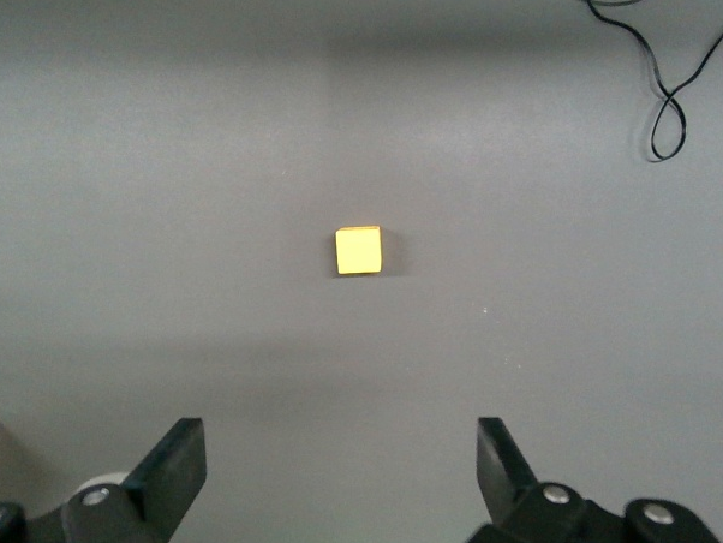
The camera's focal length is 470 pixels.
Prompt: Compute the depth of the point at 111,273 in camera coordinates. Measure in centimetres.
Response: Close to 61.7 centimetres.

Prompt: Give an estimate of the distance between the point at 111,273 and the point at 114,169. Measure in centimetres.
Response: I get 13.6 centimetres.

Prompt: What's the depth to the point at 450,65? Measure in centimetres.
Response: The point at 450,65 sits about 55.4 centimetres away.

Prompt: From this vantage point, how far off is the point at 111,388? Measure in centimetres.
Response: 64.2 centimetres.

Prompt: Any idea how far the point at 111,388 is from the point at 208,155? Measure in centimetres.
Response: approx 35.0 centimetres

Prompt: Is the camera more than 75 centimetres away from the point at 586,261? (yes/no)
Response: no

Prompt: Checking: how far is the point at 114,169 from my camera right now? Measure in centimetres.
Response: It's roughly 59.5 centimetres from the lens.

